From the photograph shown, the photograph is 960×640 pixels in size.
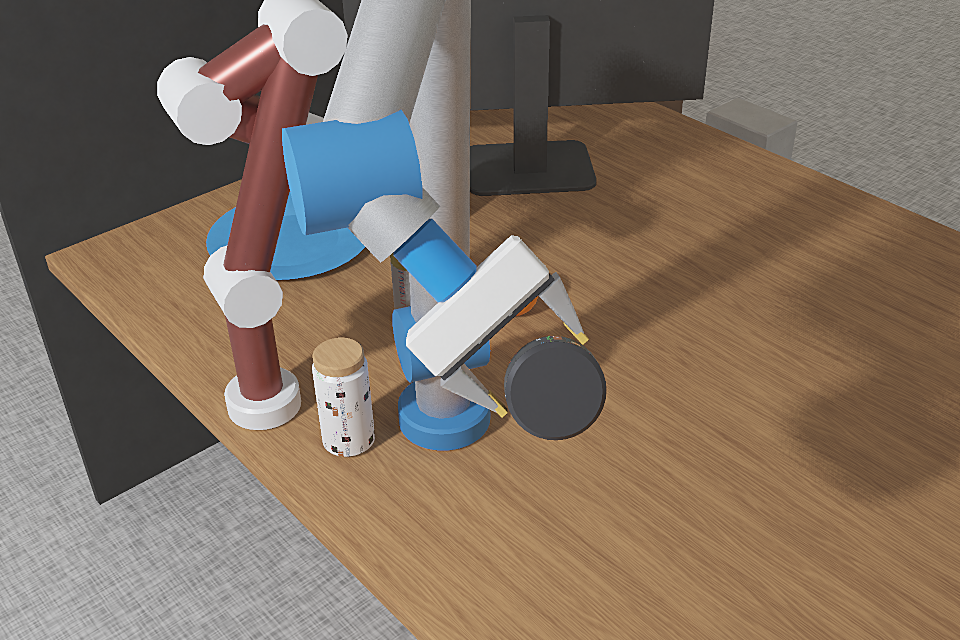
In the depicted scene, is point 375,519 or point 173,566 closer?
point 375,519

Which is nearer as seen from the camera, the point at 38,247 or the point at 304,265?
the point at 304,265

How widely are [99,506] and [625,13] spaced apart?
1382 millimetres

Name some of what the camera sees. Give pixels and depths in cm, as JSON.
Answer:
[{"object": "can", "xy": [554, 388], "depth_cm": 90.2}]

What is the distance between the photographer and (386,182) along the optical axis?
2.796 feet

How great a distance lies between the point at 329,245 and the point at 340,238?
0.079 feet

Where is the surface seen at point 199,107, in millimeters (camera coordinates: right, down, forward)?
(-300, -227, 1154)

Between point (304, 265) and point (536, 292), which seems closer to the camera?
point (536, 292)

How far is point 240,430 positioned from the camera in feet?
4.48

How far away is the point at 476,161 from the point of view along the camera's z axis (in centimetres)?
189.7

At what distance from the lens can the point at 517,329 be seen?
1.52 m

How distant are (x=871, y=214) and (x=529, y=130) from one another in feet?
1.88

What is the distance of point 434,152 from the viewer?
3.536 feet

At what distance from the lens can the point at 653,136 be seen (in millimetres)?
1982

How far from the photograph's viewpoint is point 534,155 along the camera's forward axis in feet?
6.04

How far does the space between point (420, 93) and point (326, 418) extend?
1.433ft

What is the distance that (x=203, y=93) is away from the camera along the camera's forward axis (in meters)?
1.15

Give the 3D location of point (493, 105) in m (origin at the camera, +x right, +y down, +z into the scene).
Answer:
(0.023, -0.359, 1.809)
